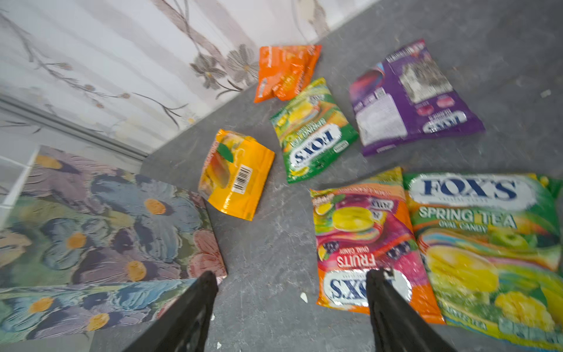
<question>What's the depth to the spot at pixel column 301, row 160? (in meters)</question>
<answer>0.340 m</answer>
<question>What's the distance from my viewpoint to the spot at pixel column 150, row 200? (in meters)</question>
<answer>0.358 m</answer>
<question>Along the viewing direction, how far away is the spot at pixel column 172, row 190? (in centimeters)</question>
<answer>42.4 cm</answer>
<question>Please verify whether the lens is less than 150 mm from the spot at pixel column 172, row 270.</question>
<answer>no</answer>
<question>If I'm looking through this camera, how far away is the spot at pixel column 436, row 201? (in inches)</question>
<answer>8.6 in</answer>
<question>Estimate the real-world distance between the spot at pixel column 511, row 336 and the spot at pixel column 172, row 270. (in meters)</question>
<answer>0.381 m</answer>
